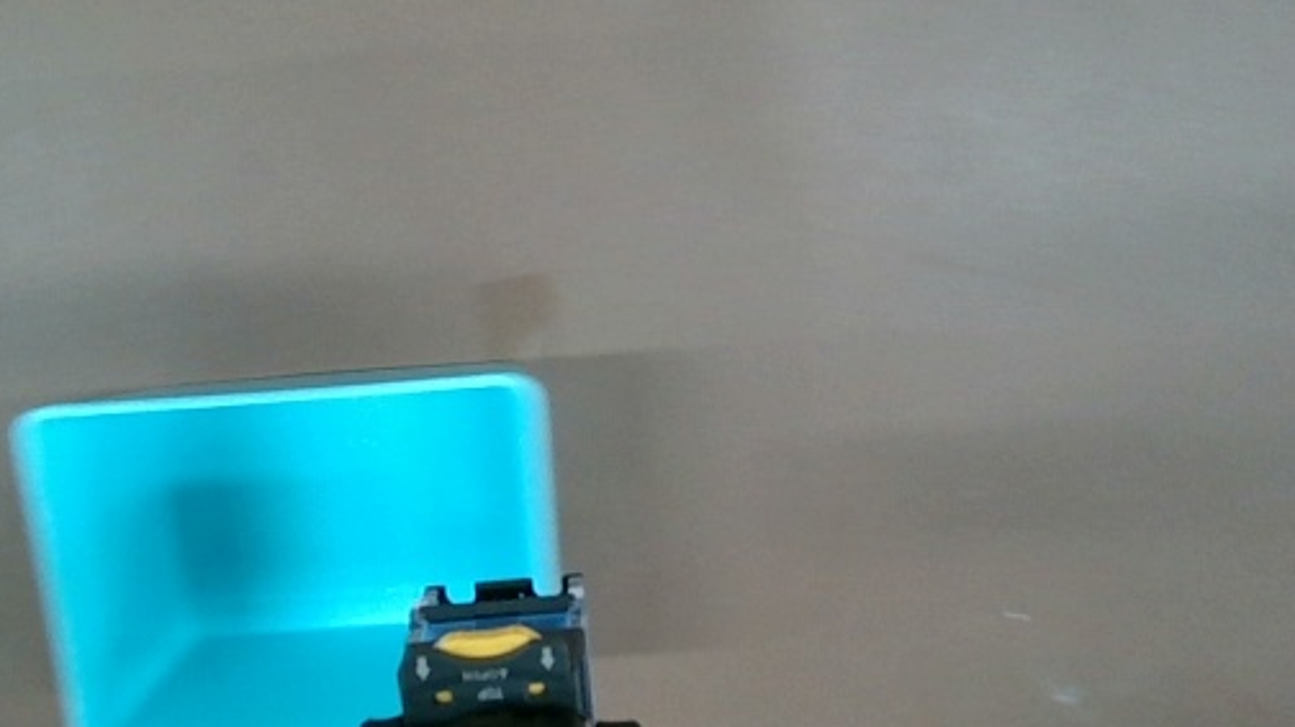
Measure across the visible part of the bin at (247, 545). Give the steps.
True size ~ 14.9 cm
Opposite edges: (41, 592), (559, 540)
Apparent size = sqrt((559 - 41)**2 + (592 - 540)**2) = 521 px
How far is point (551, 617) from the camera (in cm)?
16.6
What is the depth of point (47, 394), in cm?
34.5
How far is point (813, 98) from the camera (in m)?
0.329
